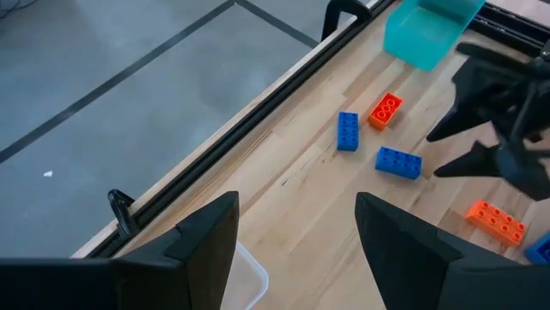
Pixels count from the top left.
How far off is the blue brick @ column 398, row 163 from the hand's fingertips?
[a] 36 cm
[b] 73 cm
[a]
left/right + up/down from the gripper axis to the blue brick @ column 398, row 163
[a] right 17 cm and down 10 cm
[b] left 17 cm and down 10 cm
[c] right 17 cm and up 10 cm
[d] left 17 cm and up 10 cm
[a]
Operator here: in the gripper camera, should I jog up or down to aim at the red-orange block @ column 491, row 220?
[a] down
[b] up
[a]
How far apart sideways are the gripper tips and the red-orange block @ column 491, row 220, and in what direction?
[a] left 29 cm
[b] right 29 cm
[b]
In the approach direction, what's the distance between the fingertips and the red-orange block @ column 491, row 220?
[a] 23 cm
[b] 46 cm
[a]
